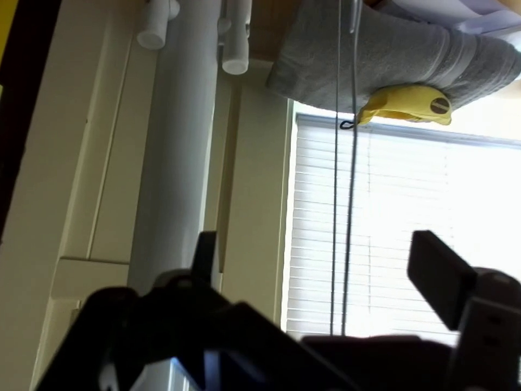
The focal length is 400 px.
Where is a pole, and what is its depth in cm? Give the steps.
Position in the image: (177, 144)
Opposite edges: (146, 142), (208, 150)
Size in pixels = sqrt((208 - 146)**2 + (150 - 142)**2) = 63 px
Physical size ~ 3.5 cm
Distance = focal length * physical size / size in pixels = 400 * 3.5 / 63 = 22.2 cm
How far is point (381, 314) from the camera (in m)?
0.82
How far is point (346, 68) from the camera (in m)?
0.69
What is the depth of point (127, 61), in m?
0.92
